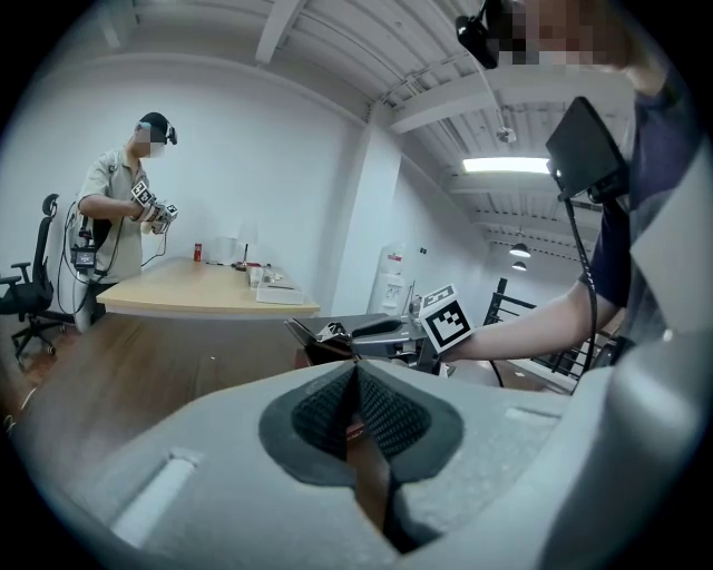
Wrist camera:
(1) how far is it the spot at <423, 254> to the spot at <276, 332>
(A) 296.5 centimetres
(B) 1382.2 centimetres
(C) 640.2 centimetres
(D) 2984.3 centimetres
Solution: (A)
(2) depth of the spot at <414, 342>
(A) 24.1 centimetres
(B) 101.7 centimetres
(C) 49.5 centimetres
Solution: (A)
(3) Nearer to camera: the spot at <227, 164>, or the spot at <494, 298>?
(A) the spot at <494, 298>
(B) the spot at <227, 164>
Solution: (B)
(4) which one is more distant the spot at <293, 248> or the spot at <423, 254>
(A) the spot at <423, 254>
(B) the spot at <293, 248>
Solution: (A)
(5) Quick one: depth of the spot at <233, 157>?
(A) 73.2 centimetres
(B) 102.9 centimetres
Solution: (B)
